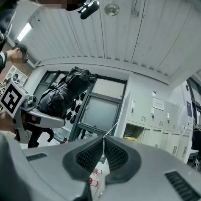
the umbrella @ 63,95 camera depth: 0.16 m
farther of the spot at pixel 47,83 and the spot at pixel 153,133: The spot at pixel 47,83
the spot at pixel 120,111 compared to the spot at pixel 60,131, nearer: The spot at pixel 120,111
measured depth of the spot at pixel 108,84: 1.84 m
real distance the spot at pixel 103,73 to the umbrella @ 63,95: 1.85 m
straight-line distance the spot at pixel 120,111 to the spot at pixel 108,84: 0.87 m
